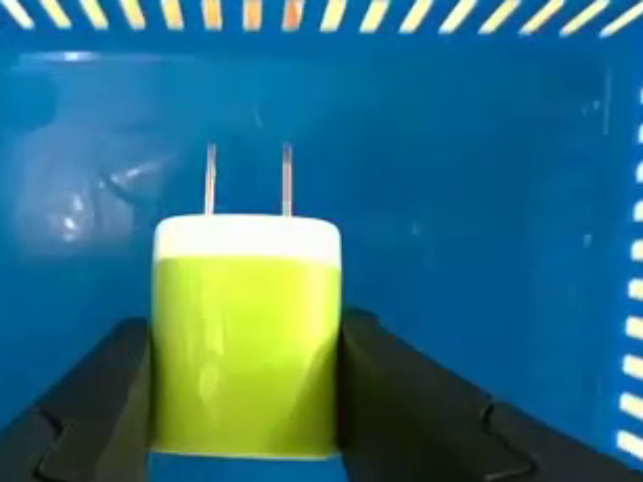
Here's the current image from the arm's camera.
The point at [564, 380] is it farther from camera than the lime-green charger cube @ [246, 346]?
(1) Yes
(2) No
1
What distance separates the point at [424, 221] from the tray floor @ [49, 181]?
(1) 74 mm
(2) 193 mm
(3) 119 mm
1
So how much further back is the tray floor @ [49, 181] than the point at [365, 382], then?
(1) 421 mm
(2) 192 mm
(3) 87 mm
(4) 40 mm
4
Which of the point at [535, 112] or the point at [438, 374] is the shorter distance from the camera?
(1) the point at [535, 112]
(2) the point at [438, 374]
2
